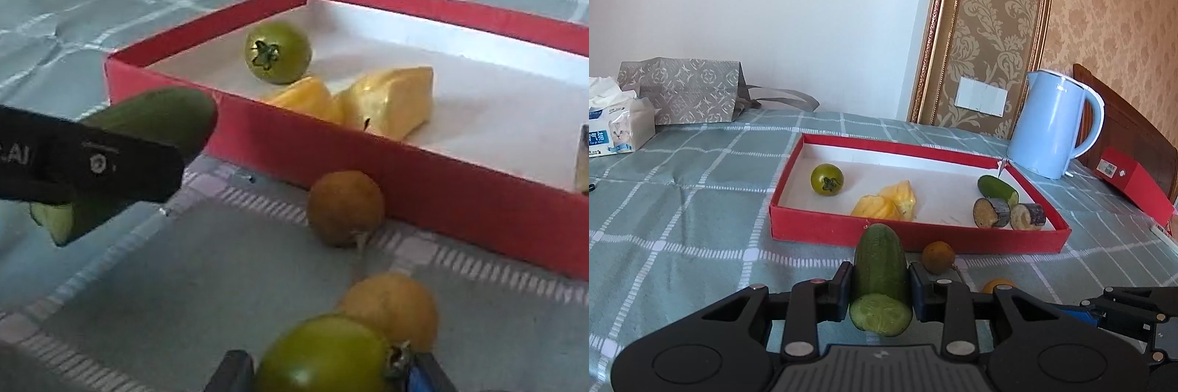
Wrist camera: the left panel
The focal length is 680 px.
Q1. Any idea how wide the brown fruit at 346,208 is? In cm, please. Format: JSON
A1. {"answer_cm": 2.8}

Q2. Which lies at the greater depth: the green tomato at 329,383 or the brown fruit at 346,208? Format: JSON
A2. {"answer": "brown fruit"}

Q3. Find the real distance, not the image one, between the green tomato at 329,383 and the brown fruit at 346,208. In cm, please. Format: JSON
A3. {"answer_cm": 10.9}

